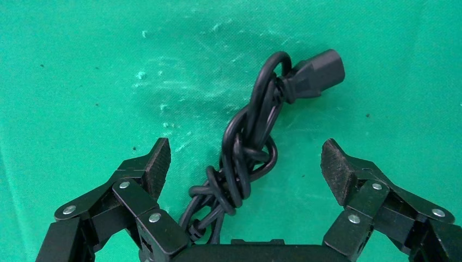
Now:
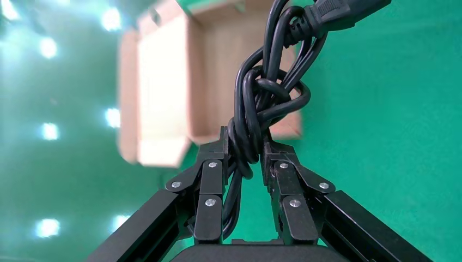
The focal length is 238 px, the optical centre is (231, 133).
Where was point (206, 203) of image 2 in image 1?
on the gripper
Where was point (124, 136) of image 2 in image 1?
out of view
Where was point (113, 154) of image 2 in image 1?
out of view
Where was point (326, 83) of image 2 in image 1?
out of view
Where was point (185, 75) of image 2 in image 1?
out of view
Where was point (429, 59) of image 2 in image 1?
out of view
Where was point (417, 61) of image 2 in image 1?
out of view
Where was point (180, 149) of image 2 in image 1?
out of view
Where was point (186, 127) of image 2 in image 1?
out of view
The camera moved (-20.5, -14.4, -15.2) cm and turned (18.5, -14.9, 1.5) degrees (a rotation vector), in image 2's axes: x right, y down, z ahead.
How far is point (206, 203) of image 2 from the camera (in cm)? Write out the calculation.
Match in image 1: it moves with the camera, so can't triangulate
Depth ≈ 9.3 cm
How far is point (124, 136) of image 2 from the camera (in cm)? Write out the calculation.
Match in image 1: out of view, so can't triangulate
Depth ≈ 50.5 cm
